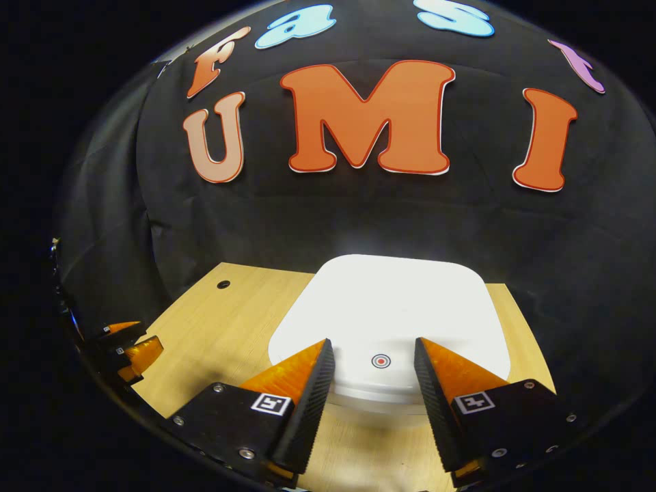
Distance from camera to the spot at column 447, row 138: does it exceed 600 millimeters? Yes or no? No.
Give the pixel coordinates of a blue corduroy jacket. I can't find the blue corduroy jacket in this picture.
